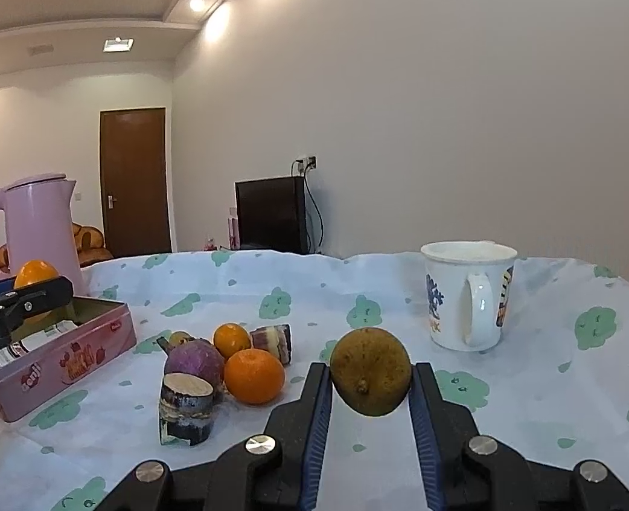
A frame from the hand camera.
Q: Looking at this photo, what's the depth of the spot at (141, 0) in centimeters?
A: 273.9 centimetres
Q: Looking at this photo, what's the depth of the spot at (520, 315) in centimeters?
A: 36.3 centimetres
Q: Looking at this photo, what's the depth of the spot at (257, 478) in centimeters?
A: 7.0 centimetres
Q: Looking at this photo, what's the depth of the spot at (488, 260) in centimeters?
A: 31.0 centimetres
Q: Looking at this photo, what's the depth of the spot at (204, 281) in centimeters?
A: 55.0 centimetres
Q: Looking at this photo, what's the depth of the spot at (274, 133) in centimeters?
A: 232.0 centimetres
